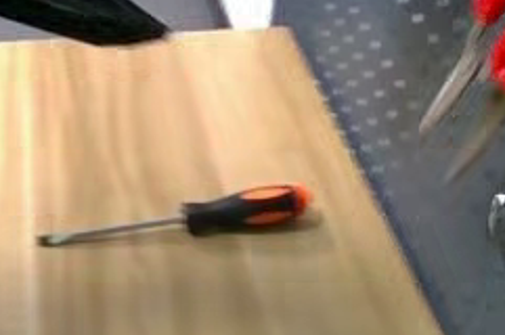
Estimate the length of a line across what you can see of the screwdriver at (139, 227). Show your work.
True size: about 18.2 cm
Edges: (41, 244), (309, 199)
Apparent size = sqrt((309 - 41)^2 + (244 - 199)^2) = 272 px
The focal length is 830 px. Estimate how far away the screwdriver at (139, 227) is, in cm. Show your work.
Depth = focal length * true size / apparent size = 830 * 18.2 / 272 = 55.5 cm
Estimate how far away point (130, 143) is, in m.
0.622
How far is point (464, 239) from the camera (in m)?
0.486
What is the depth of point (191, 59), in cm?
71.4
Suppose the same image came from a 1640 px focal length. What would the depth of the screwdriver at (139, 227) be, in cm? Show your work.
Depth = focal length * true size / apparent size = 1640 * 18.2 / 272 = 109.7 cm
